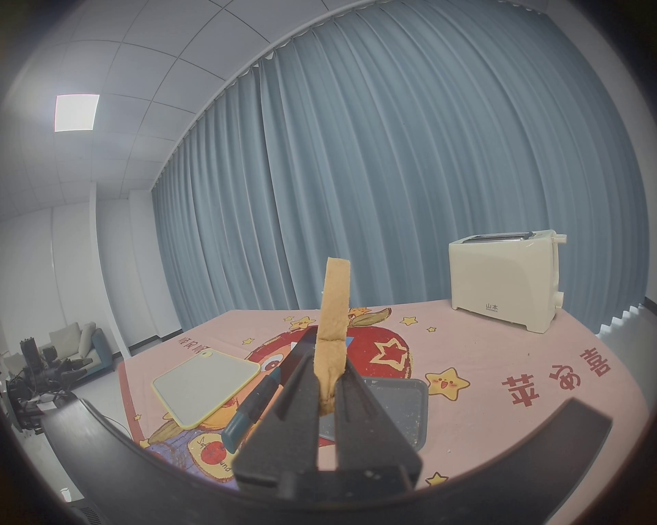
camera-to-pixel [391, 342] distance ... 32.0 cm
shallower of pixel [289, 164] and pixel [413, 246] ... pixel [413, 246]
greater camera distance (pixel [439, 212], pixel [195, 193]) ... pixel [195, 193]
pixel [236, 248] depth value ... 147.2 cm
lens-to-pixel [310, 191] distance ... 107.0 cm
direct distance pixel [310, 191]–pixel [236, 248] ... 87.1 cm
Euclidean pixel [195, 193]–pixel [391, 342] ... 230.0 cm
